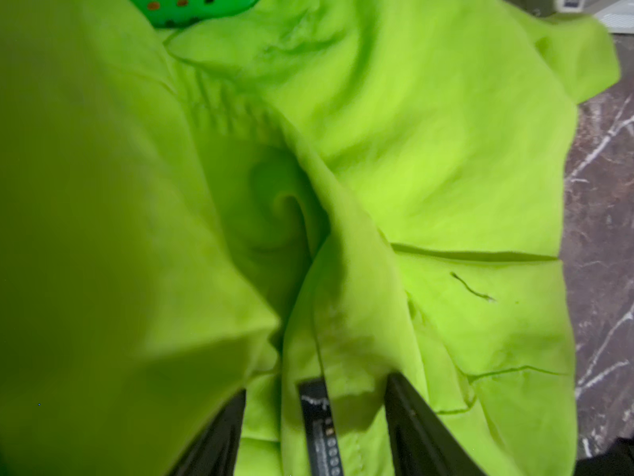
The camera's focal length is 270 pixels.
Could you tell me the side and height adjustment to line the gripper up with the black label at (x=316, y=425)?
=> 0.0 cm left and 0.7 cm down, then it's aligned.
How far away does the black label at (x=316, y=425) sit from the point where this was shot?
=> 9.1 cm from the camera.
